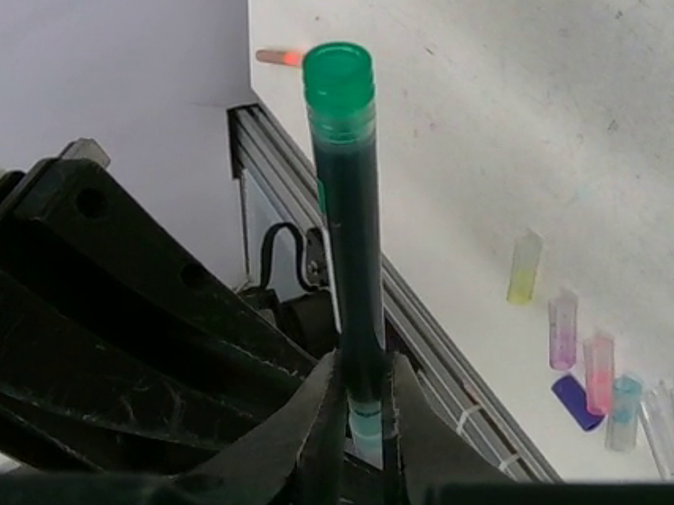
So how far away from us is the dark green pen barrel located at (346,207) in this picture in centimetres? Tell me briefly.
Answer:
Maybe 10.3 centimetres.
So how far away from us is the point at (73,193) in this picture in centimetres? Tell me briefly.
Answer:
Maybe 16.0 centimetres.
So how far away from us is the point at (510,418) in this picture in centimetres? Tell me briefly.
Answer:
Maybe 39.1 centimetres.
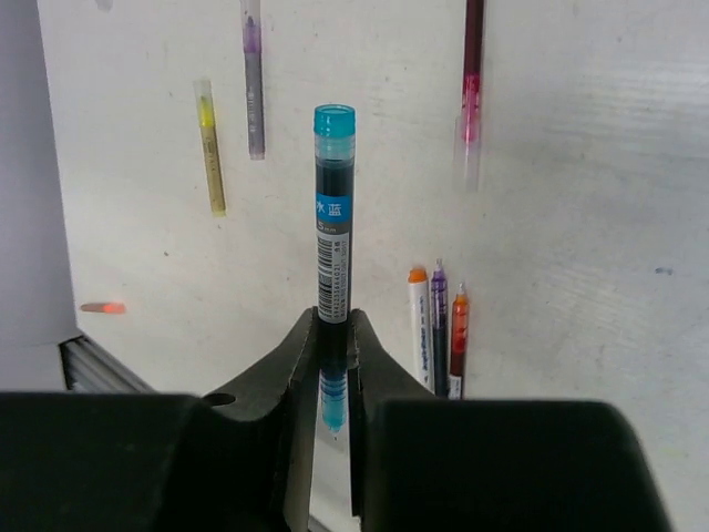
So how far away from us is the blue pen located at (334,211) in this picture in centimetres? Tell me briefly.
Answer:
Maybe 12.4 centimetres.
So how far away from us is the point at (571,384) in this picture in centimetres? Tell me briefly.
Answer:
Maybe 25.9 centimetres.
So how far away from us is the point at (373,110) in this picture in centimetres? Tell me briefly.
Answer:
Maybe 29.2 centimetres.
